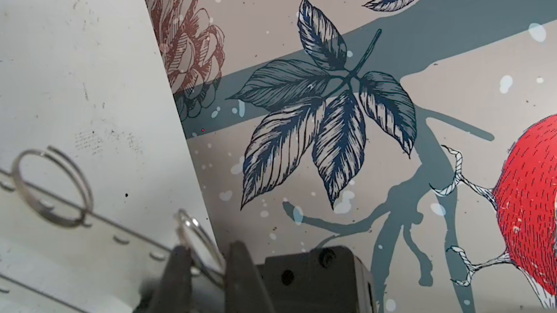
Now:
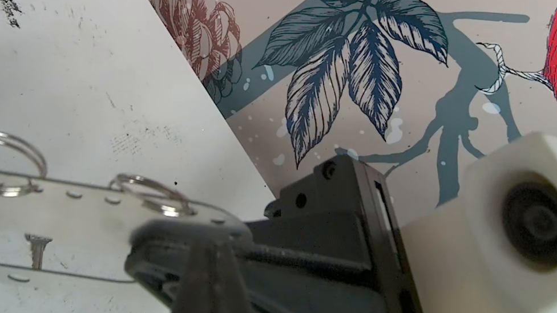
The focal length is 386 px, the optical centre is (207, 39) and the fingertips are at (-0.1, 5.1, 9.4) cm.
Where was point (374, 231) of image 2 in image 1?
out of view
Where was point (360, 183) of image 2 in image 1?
[358, 283]
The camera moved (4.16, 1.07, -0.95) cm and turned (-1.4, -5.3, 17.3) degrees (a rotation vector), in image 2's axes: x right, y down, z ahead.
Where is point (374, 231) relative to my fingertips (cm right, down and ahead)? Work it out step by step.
In image 1: out of view, so can't triangulate
Depth ≈ 14.2 cm
Right of the camera ≈ 6.2 cm
Down from the camera ≈ 6.6 cm
From the fingertips = (right, down, depth) - fingertips = (6.2, 6.6, 14.2) - (-0.1, 5.1, 9.4) = (6.3, 1.5, 4.8) cm
Between the fingers? no
